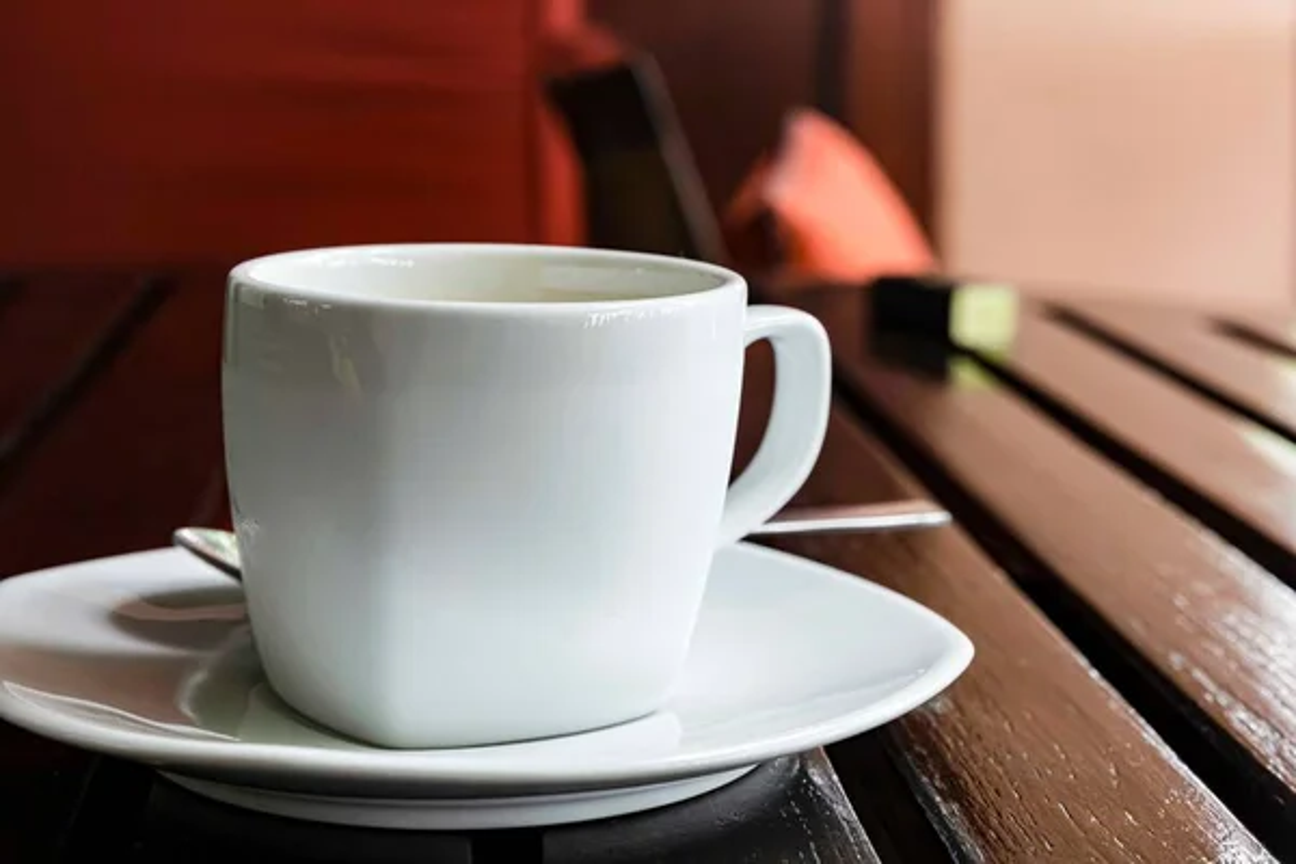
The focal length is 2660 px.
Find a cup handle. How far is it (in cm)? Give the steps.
Position in the image: (785, 420)
Edge pixels: (744, 536), (804, 314)
Span in pixels = sqrt((804 - 744)**2 + (536 - 314)**2) = 230 px
Physical span ~ 3.8 cm
Distance = focal length * physical span / span in pixels = 2660 * 3.8 / 230 = 43.9 cm
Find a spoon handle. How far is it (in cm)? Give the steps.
Position in the image: (787, 521)
Edge pixels: (171, 541), (949, 515)
Span in pixels = sqrt((949 - 171)**2 + (541 - 515)**2) = 778 px
Physical span ~ 15.6 cm
Distance = focal length * physical span / span in pixels = 2660 * 15.6 / 778 = 53.3 cm
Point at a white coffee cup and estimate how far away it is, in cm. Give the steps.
Position in the image: (495, 478)
Edge pixels: (245, 551), (828, 374)
Span in pixels = sqrt((828 - 245)**2 + (551 - 374)**2) = 609 px
Physical span ~ 8.9 cm
Distance = focal length * physical span / span in pixels = 2660 * 8.9 / 609 = 38.9 cm
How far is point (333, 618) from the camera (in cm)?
39.2
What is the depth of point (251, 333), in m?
0.394
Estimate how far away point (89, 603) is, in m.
0.439
